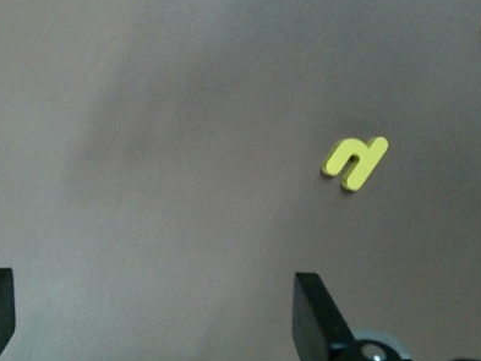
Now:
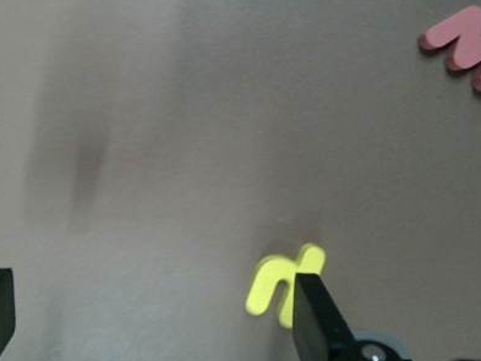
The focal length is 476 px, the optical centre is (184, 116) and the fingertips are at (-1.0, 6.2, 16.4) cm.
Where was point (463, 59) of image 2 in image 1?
out of view
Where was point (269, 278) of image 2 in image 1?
[345, 151]
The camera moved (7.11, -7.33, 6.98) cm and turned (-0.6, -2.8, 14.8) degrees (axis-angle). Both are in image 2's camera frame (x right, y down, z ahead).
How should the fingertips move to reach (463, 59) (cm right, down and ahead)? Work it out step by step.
In image 1: out of view, so can't triangulate
Depth ≈ 18.9 cm
Right of the camera = (x − centre x) × depth ÷ focal length = (463 − 184) × 18.9 ÷ 476 = 11.1 cm
Down from the camera = (y − centre y) × depth ÷ focal length = (59 − 116) × 18.9 ÷ 476 = -2.3 cm
From the fingertips = (right, down, depth) − fingertips = (11.1, -2.3, 18.9) − (-1.0, 6.2, 16.4) = (12.1, -8.5, 2.5) cm
Between the fingers? no
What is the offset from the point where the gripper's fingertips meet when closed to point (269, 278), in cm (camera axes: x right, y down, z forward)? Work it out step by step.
In image 1: (345, 151)
Lens distortion: small
Without the rotation = (345, 151) rotated by (0.6, 2.8, -14.8) degrees = (374, 101)
Parallax in y = 101 − 278 = -177 px
Pixels from centre = 101 − 116 = -15 px
Depth = (focal length × move down − pixels from centre × move ahead) ÷ parallax = (476 × (-7.33) − (-15) × 6.98) ÷ (-177) = (-3489.08 − (-104.7)) ÷ (-177) = -3384.38 ÷ (-177) = 19.1 cm
Right of the camera = (x − centre x) × depth ÷ focal length = (269 − 184) × 19.1 ÷ 476 = 3.4 cm
Down from the camera = (y − centre y) × depth ÷ focal length = (278 − 116) × 19.1 ÷ 476 = 6.5 cm
From the fingertips = (right, down, depth) − fingertips = (3.4, 6.5, 19.1) − (-1.0, 6.2, 16.4) = (4.4, 0.3, 2.7) cm
Between the fingers? no
